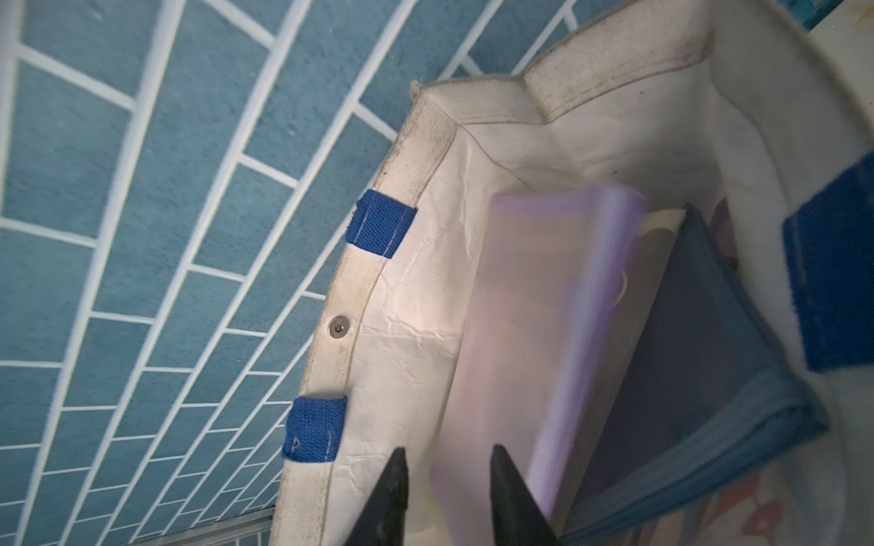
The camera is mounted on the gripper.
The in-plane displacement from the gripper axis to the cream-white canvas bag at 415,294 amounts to 2.1 cm left and 2.8 cm down.
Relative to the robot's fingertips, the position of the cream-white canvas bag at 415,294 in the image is higher.
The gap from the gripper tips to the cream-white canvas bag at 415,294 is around 15.4 cm.
